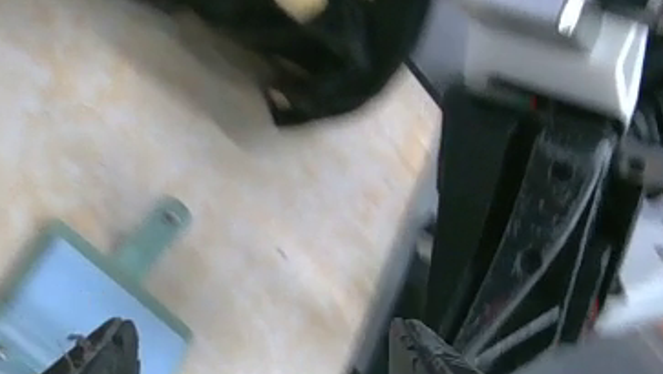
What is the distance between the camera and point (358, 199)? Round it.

62 cm

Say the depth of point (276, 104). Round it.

58 cm

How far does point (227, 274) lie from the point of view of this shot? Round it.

49 cm

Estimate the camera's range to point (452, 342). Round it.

28 cm

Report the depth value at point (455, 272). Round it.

28 cm

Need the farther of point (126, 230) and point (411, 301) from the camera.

Point (411, 301)

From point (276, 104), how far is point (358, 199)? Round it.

10 cm

